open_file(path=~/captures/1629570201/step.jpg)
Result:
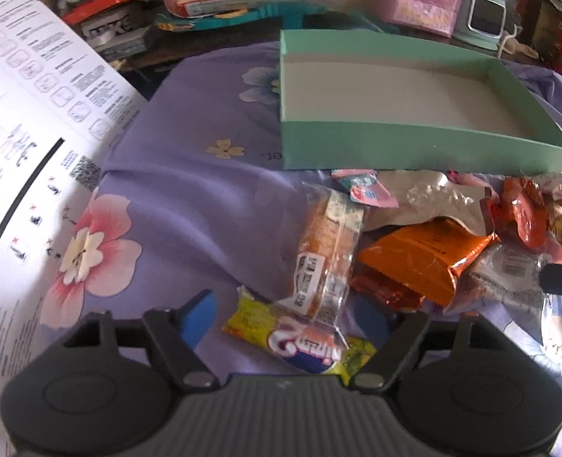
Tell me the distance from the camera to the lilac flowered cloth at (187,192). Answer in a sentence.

From the lens, the lilac flowered cloth at (187,192) is about 254 mm away.

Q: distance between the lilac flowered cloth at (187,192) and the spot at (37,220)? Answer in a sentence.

The Euclidean distance from the lilac flowered cloth at (187,192) to the spot at (37,220) measures 207 mm.

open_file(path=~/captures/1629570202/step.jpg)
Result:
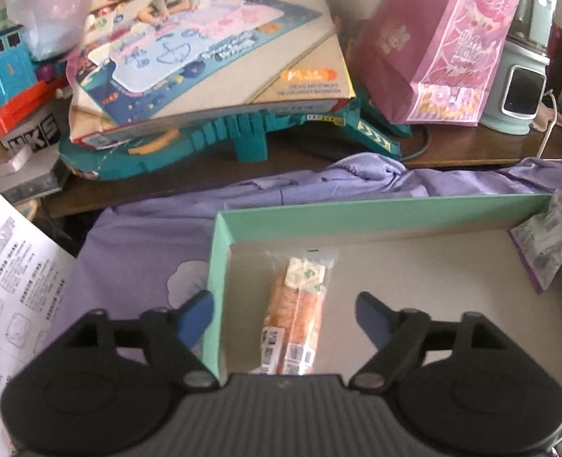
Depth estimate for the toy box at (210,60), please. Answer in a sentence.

The camera is separated from the toy box at (210,60) by 259 mm.

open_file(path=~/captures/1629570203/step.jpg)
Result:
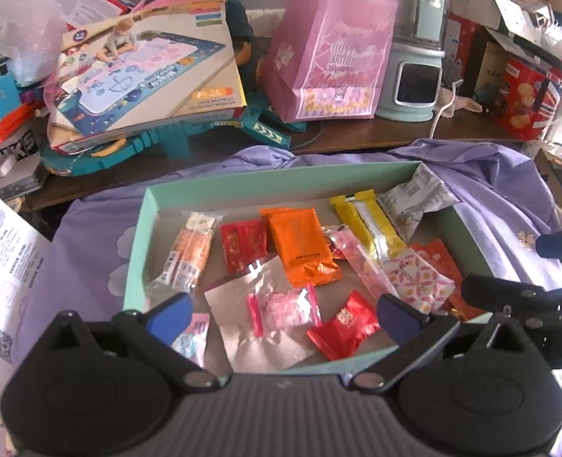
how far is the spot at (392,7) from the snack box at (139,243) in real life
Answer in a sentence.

As the crow flies, the snack box at (139,243) to the spot at (392,7) is 498 mm.

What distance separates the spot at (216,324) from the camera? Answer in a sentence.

The distance between the lens and the spot at (216,324) is 279 mm.

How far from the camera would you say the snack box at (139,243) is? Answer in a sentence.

The snack box at (139,243) lies at roughly 293 mm from the camera.

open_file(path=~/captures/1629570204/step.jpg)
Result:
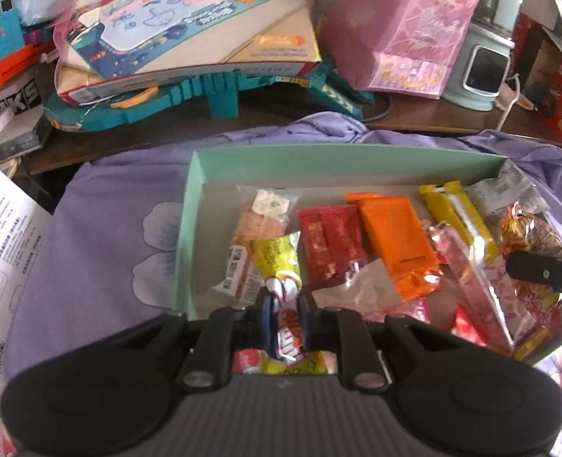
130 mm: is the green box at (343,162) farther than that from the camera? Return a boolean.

true

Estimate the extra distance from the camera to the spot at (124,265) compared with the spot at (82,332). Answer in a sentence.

Relative to the spot at (82,332), the spot at (124,265) is further back by 42 mm.

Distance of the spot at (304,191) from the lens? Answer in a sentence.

The depth of the spot at (304,191) is 289 mm.

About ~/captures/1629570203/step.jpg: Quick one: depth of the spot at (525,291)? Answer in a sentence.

The spot at (525,291) is at a depth of 103 mm.

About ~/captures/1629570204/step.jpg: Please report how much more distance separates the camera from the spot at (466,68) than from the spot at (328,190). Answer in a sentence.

The additional distance from the camera to the spot at (466,68), beyond the spot at (328,190), is 94 mm.

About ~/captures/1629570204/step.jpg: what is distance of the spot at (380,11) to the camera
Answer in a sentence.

The depth of the spot at (380,11) is 279 mm.

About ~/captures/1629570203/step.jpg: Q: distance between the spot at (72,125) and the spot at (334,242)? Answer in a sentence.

Going straight from the spot at (72,125) to the spot at (334,242) covers 411 mm.

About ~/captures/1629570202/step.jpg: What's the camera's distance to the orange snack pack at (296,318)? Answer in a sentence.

Along the camera's viewing axis, the orange snack pack at (296,318) is 198 mm out.

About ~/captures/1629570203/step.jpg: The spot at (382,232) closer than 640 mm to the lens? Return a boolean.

true

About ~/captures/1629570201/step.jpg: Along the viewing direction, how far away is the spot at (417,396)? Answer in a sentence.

The depth of the spot at (417,396) is 52 mm.

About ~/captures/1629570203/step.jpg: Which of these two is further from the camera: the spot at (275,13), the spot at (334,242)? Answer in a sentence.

Between the spot at (275,13) and the spot at (334,242), the greater distance from the camera belongs to the spot at (275,13).

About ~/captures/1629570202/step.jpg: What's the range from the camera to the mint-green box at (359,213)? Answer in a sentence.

In camera coordinates, the mint-green box at (359,213) has a depth of 239 mm.

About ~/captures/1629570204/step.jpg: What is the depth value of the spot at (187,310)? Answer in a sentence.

The spot at (187,310) appears at a camera distance of 190 mm.

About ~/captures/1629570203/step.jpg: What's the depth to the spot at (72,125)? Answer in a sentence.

The distance from the camera to the spot at (72,125) is 334 mm.

